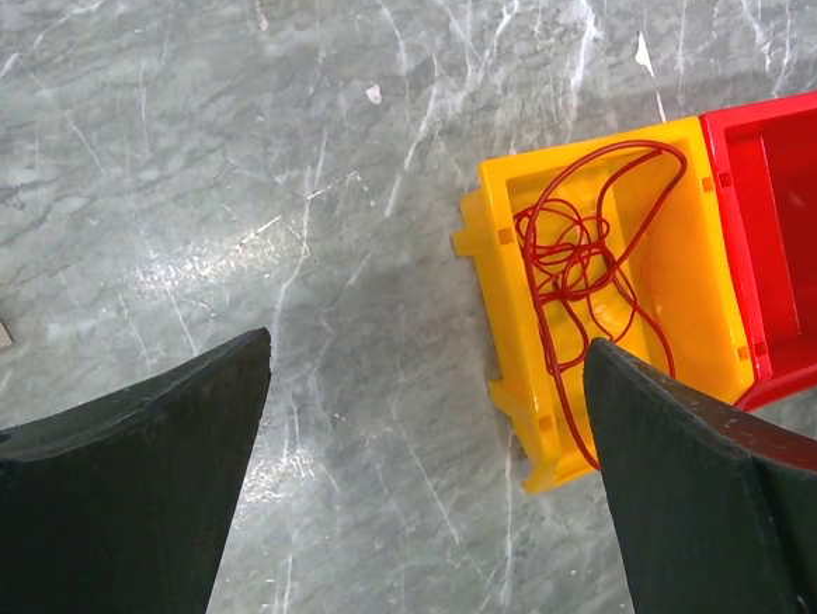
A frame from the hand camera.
Give the along-axis distance from the fingertip plane to the red bin located at (807, 222). Use centimetres. -> Approx. 17.8 cm
Work out how far left or right the red bin located at (807, 222) is from the claw. Use centimetres. -> Right: 23.9 cm
